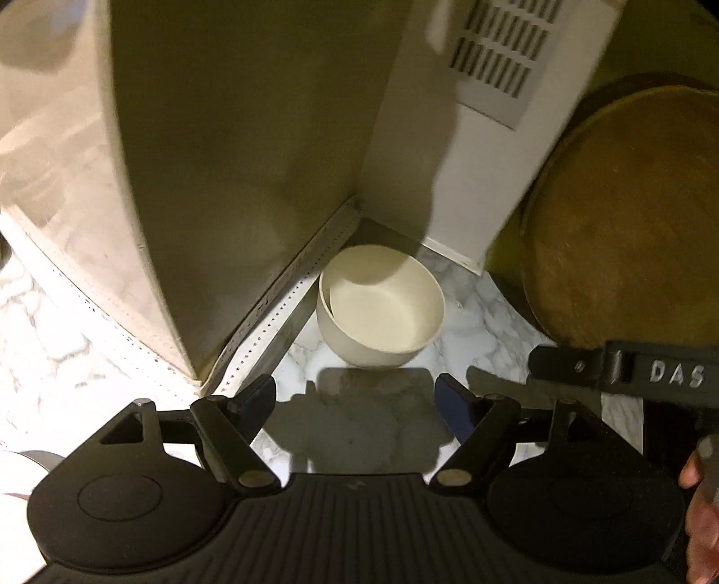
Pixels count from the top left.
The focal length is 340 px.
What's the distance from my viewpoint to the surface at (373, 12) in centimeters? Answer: 15
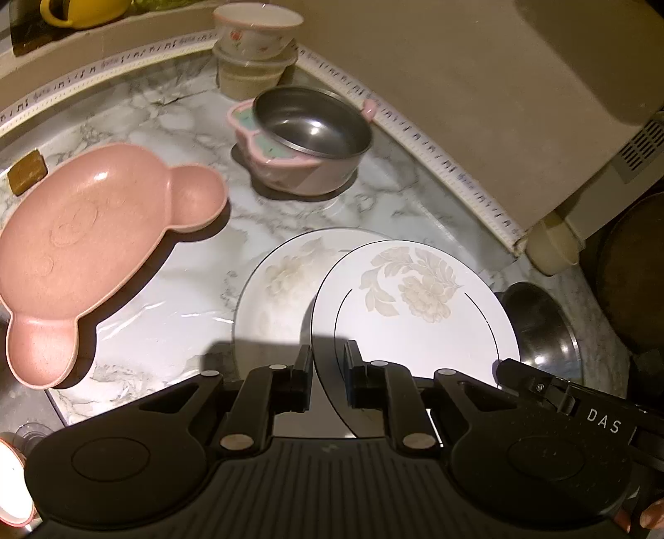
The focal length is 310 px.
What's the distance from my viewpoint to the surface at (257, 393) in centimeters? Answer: 8
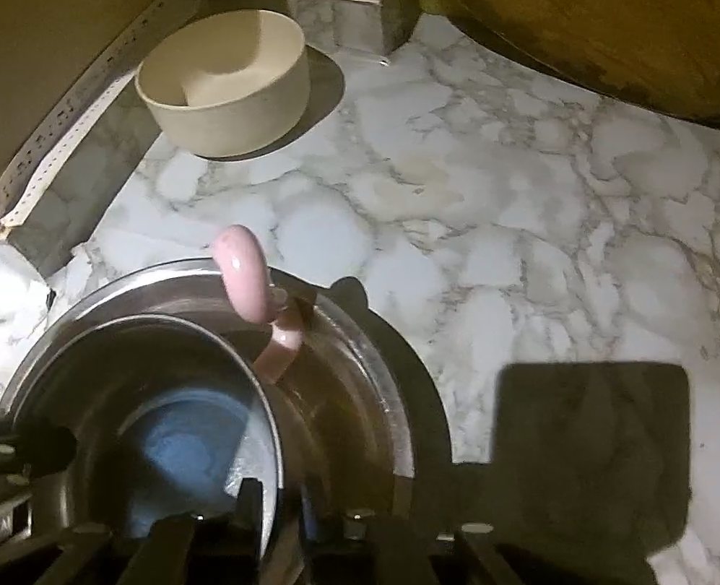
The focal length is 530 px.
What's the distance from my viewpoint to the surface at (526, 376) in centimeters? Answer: 26
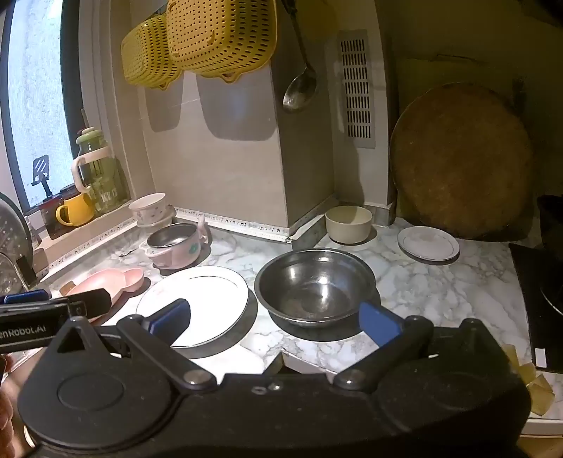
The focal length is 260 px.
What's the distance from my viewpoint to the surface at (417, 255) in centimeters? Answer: 51
